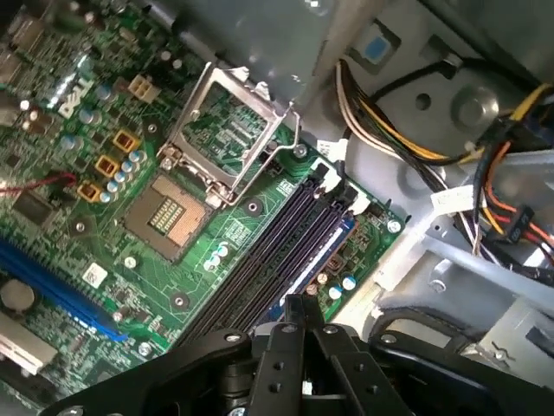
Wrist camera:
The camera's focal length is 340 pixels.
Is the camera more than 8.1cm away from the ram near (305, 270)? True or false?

true

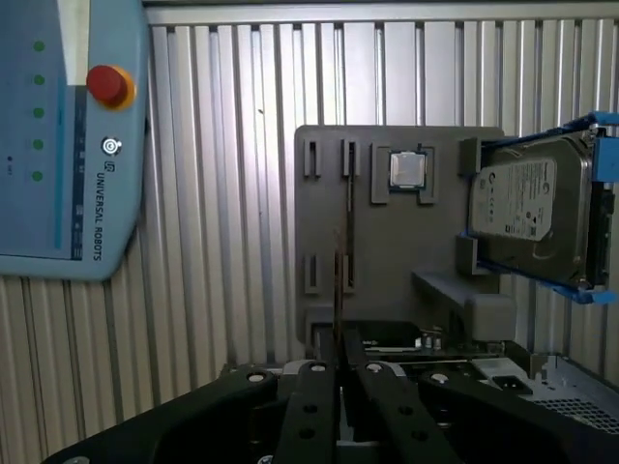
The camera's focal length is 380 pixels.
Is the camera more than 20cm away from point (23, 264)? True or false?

true

